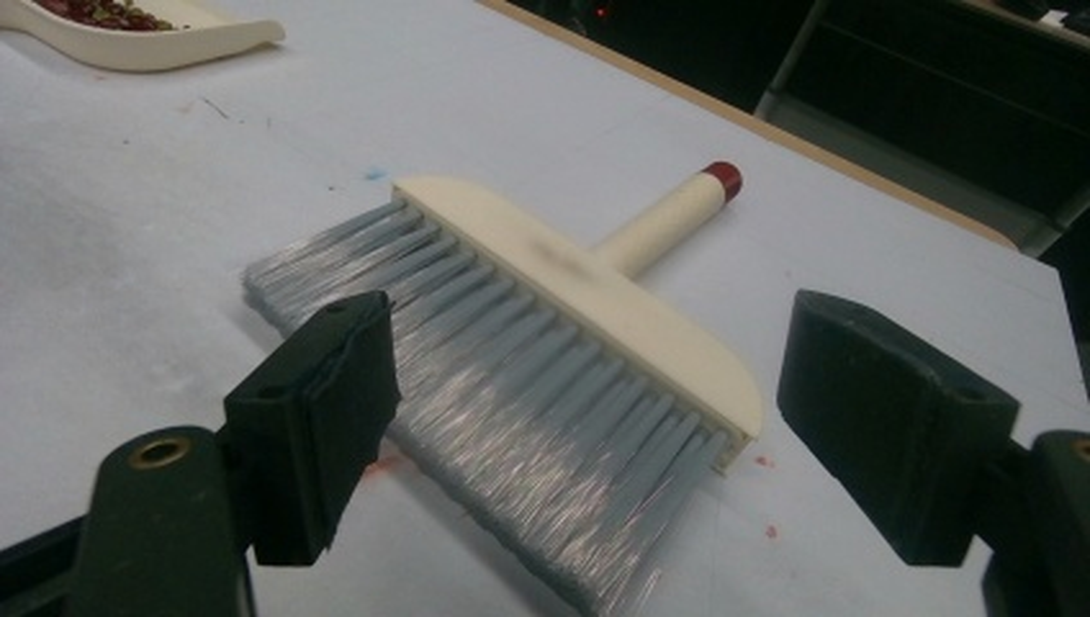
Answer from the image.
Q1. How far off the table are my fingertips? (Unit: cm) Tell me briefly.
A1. The tips are 7.0 cm up.

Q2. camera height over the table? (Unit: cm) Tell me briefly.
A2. The camera is at 14.7 cm.

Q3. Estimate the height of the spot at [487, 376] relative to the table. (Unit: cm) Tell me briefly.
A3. It's 1.6 cm up.

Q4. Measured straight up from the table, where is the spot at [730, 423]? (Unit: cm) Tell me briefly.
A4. Its height is 2.1 cm.

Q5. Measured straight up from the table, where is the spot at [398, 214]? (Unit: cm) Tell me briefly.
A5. Its height is 1.8 cm.

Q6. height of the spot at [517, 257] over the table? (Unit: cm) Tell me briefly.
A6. Its height is 2.4 cm.

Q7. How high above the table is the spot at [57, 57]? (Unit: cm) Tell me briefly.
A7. It's 0.0 cm up.

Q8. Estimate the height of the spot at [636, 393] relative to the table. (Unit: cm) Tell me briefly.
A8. It's 1.7 cm up.

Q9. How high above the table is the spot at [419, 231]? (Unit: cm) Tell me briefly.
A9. It's 1.8 cm up.

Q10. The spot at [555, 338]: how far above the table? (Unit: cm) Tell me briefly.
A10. It's 1.7 cm up.

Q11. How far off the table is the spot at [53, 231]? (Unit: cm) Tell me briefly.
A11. Its height is 0.0 cm.

